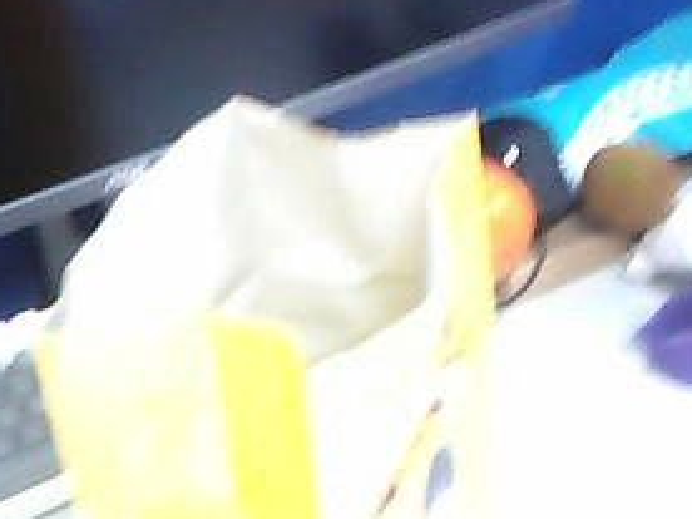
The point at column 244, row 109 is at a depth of 408 mm.
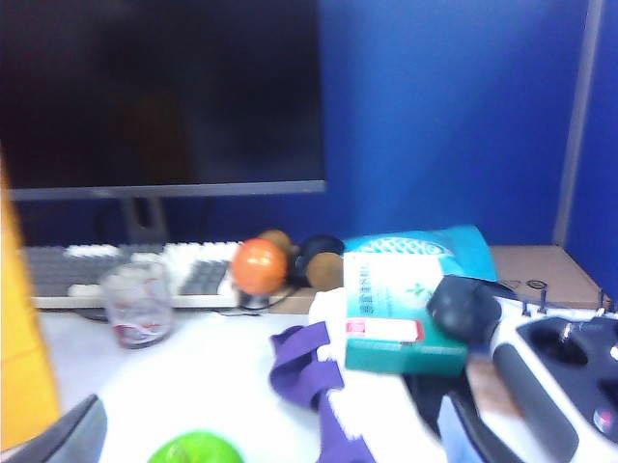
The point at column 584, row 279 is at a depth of 624 mm.
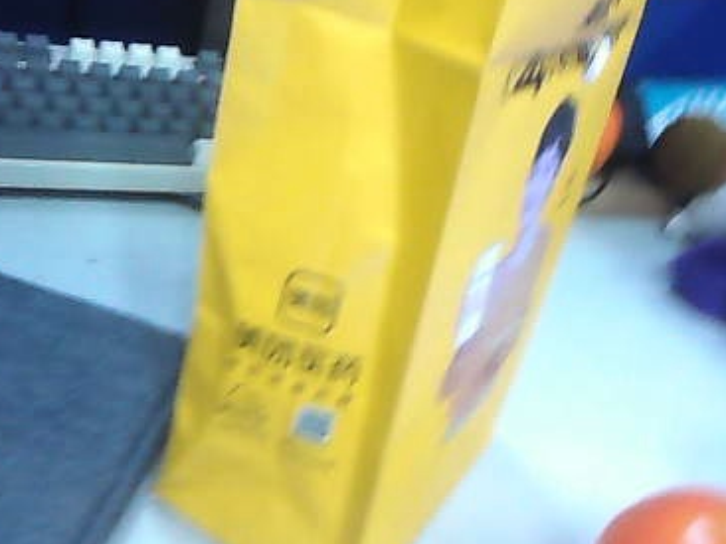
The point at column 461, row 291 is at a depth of 292 mm.
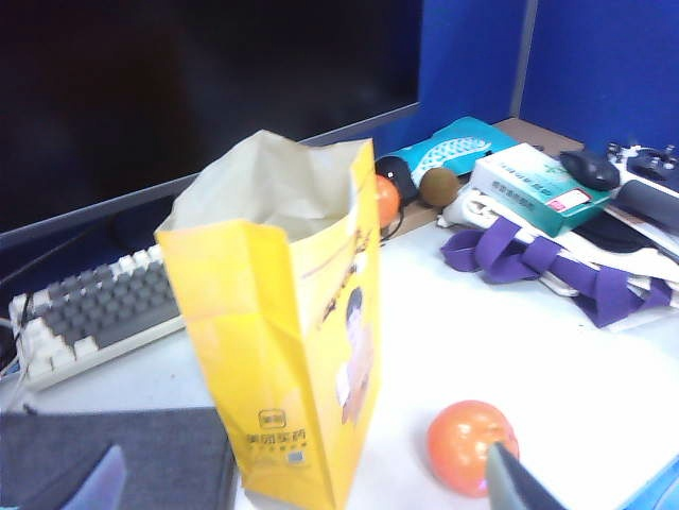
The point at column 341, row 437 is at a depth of 380 mm.
